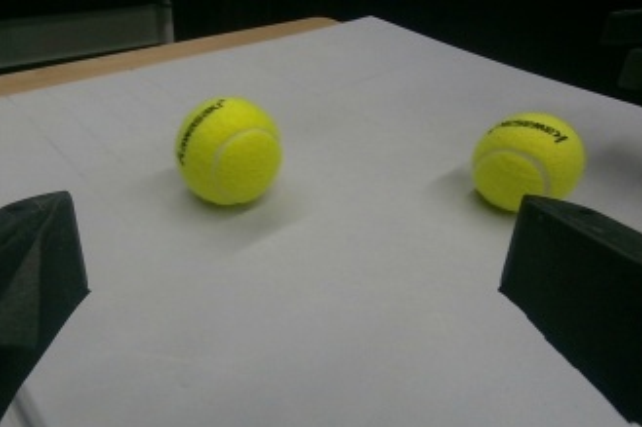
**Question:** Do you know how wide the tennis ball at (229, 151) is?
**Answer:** 6.2 centimeters

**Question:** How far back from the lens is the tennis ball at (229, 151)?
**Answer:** 24.1 centimeters

